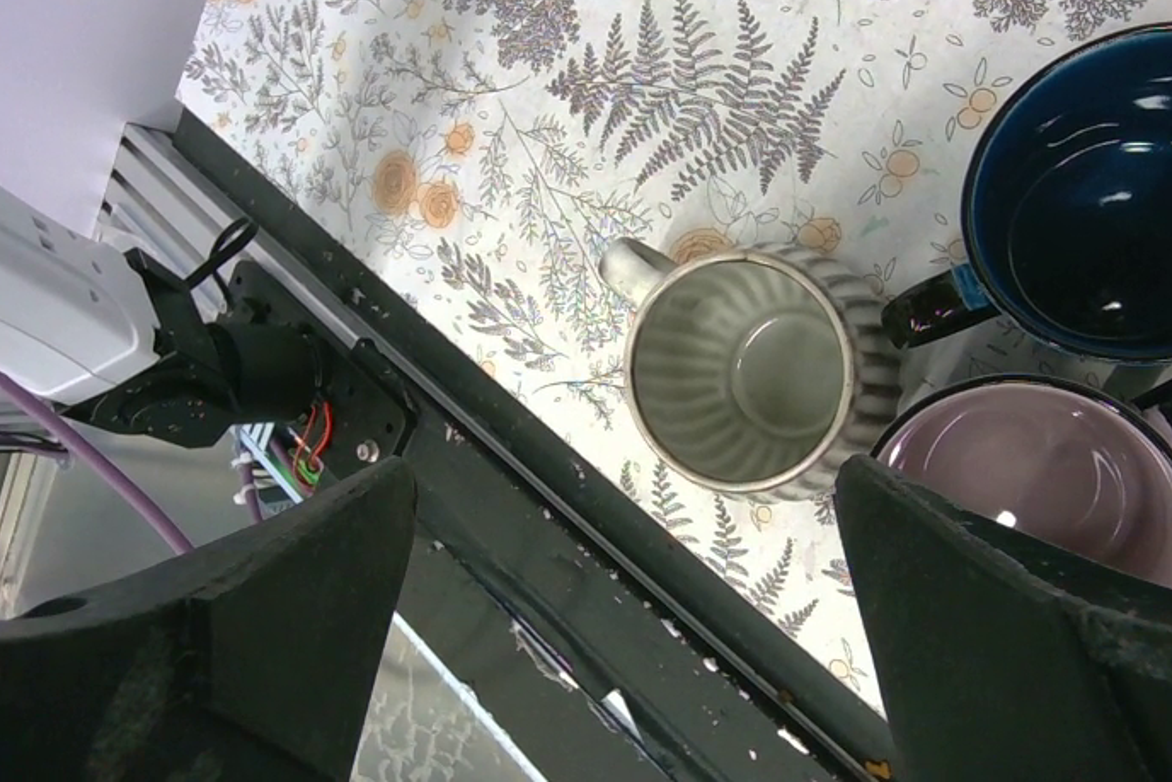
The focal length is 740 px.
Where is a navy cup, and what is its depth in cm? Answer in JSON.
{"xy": [1155, 181], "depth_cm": 25.3}
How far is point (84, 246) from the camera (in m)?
0.323
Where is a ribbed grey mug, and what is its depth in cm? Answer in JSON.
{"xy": [764, 391], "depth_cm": 32.9}
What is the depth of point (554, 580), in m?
0.393
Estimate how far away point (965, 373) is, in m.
0.291
